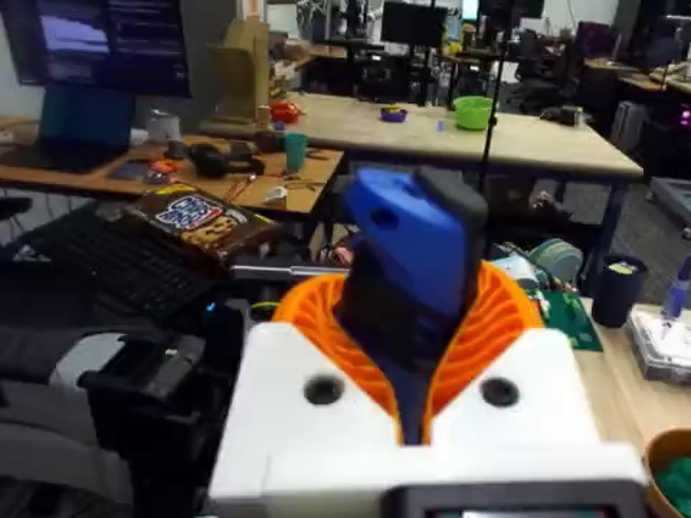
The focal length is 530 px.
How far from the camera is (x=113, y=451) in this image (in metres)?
0.400

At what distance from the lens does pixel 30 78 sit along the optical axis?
5.709 feet

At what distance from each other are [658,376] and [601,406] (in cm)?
12.6

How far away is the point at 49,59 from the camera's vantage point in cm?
170.6

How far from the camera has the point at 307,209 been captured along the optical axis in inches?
53.67

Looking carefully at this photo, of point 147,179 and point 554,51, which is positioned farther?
point 554,51

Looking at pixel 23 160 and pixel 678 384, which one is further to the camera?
pixel 23 160

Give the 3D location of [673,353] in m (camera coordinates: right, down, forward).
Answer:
(0.475, 0.138, 0.724)

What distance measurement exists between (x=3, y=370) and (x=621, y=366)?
74.8 centimetres

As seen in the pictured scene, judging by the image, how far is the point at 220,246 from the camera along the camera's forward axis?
91.9 centimetres

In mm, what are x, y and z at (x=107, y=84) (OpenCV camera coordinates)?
(-739, -548, 1716)

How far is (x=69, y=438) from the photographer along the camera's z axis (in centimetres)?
40.4

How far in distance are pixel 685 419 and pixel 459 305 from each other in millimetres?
669

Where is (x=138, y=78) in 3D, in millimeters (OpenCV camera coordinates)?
(-635, -562, 1693)

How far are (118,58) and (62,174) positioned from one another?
434mm

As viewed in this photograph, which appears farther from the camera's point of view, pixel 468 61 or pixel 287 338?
pixel 468 61

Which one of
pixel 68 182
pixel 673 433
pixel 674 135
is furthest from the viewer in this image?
pixel 674 135

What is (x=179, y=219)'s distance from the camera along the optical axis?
3.298 feet

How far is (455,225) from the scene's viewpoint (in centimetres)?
15.6

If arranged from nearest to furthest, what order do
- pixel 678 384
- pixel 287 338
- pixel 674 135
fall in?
pixel 287 338
pixel 678 384
pixel 674 135

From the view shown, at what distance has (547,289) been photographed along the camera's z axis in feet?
3.098

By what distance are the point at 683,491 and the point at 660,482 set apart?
0.064 ft

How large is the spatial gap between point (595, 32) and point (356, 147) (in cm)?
388.5
